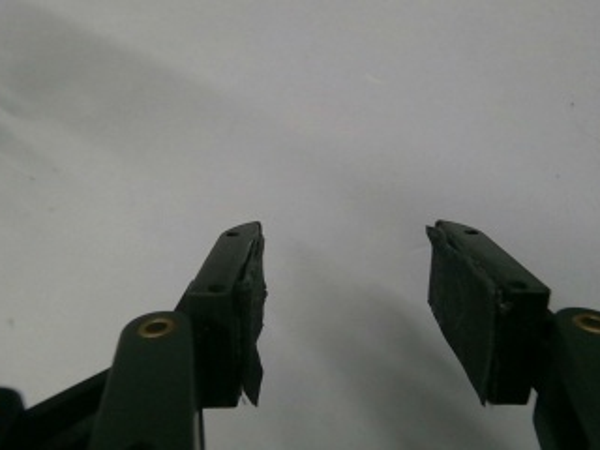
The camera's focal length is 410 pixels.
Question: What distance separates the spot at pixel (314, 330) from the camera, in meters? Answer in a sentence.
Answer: The depth of the spot at pixel (314, 330) is 0.124 meters.

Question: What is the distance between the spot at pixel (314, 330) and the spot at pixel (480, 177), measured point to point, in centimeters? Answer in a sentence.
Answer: The distance from the spot at pixel (314, 330) to the spot at pixel (480, 177) is 7.8 centimeters.

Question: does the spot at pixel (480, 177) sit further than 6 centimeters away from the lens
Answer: Yes

